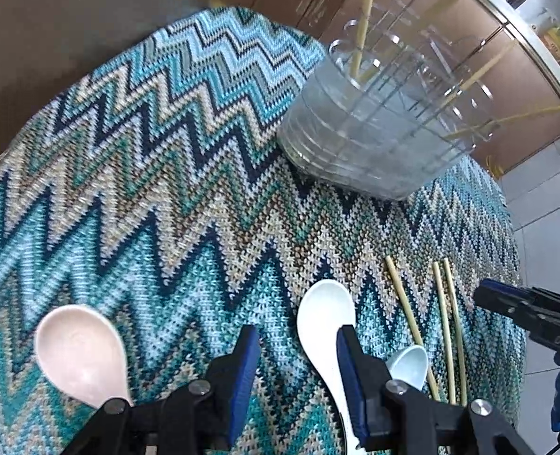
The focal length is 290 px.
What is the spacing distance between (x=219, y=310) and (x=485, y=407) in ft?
0.462

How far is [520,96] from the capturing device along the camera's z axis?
2.173 ft

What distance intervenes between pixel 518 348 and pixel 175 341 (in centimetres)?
39.6

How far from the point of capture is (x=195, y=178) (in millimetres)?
191

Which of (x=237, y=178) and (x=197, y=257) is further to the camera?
(x=237, y=178)

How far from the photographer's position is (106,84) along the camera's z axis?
0.194 m

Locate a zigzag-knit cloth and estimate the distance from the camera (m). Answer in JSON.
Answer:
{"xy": [161, 175], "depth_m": 0.181}

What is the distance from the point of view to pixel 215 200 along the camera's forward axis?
0.621 feet

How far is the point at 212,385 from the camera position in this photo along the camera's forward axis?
0.076 metres

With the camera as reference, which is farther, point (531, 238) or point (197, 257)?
point (531, 238)

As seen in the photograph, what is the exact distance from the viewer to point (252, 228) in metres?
0.191

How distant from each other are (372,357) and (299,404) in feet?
0.291

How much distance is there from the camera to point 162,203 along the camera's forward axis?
0.173m

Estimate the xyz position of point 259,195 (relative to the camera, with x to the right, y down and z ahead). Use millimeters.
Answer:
(-15, -23, 204)

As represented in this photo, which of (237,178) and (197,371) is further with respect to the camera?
(237,178)

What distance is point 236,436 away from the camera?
65 millimetres

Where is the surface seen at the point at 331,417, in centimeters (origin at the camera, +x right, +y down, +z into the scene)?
(3.1, 11.9, 15.2)

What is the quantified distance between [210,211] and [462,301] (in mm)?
253
